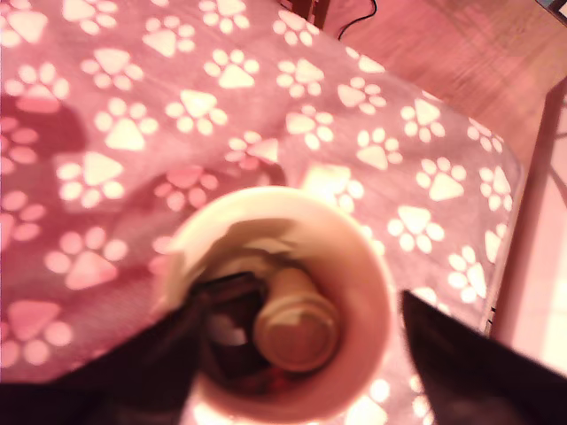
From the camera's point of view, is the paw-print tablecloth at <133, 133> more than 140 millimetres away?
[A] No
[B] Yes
B
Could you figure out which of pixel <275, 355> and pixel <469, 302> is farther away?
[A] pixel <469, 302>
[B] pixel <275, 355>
A
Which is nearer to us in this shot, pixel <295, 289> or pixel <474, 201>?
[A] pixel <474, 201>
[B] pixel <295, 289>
B
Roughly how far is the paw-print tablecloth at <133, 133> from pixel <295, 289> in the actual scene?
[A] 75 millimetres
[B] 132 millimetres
B
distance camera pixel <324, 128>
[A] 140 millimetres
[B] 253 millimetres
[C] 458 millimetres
B
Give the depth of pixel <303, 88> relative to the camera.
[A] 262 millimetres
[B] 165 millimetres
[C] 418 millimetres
A
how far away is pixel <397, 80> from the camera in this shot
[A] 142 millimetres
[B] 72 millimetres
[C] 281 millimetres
C
